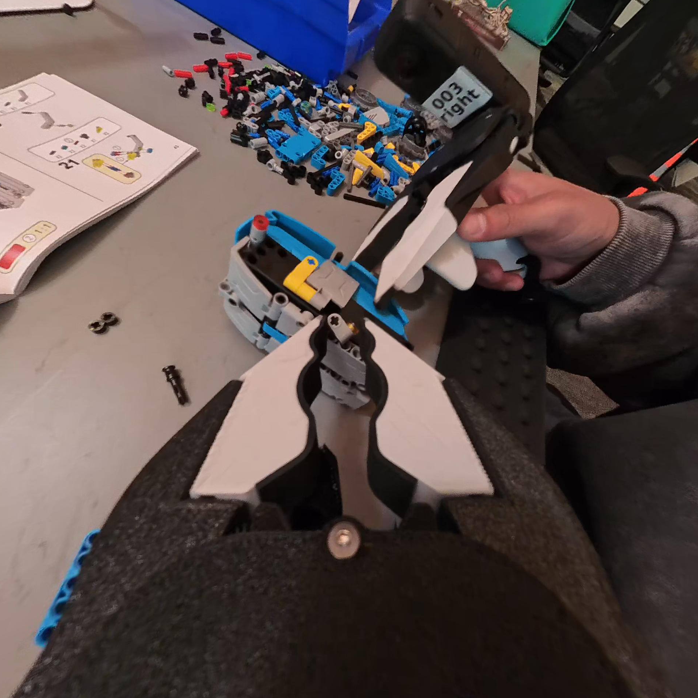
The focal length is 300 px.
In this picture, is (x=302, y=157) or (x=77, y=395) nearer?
(x=77, y=395)

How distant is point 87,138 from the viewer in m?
0.23

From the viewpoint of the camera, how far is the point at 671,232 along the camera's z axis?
0.683 feet

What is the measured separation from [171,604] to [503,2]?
1.44m

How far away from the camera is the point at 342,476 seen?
0.18 metres

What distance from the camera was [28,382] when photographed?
0.507ft

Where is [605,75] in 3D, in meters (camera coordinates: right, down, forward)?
(0.838, -0.897, 0.970)

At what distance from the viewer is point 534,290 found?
286 mm

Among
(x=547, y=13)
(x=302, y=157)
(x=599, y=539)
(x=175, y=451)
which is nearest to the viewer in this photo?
(x=175, y=451)

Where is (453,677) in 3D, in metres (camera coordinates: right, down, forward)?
(0.013, 0.042, 0.038)

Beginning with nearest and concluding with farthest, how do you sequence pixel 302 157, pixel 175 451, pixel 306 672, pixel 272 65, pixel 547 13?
pixel 306 672
pixel 175 451
pixel 302 157
pixel 272 65
pixel 547 13

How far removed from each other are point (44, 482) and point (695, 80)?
1.54 m

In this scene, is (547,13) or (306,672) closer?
(306,672)

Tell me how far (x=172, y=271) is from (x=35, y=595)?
0.18 meters

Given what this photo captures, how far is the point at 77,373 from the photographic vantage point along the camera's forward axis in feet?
0.54

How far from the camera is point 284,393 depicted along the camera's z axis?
0.09 metres

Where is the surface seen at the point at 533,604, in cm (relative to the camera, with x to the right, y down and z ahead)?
(2.8, 3.8, 4.4)

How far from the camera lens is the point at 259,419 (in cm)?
8.0

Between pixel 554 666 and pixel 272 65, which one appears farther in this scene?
pixel 272 65

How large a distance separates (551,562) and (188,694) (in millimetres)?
58

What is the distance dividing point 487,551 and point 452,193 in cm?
17.2

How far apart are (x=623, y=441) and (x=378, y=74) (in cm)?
57.4

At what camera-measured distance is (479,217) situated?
7.32 inches
